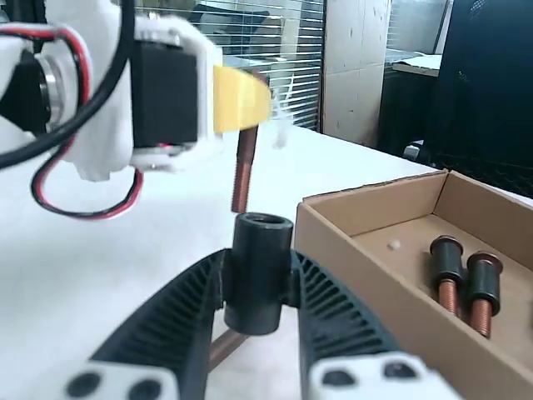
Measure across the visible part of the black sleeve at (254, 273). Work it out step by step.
True size ≈ 2.2 cm
Edge pixels: (223, 269), (289, 278)
Apparent size = √((289 − 223)² + (278 − 269)²) = 67 px
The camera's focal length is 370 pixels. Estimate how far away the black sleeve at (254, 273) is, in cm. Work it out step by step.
Distance from the camera = focal length × true size / apparent size = 370 × 2.2 / 67 = 12.1 cm
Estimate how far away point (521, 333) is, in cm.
22.1
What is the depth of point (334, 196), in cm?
25.3
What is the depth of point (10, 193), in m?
0.331
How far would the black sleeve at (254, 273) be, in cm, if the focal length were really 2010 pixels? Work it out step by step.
Distance from the camera = focal length × true size / apparent size = 2010 × 2.2 / 67 = 66.0 cm
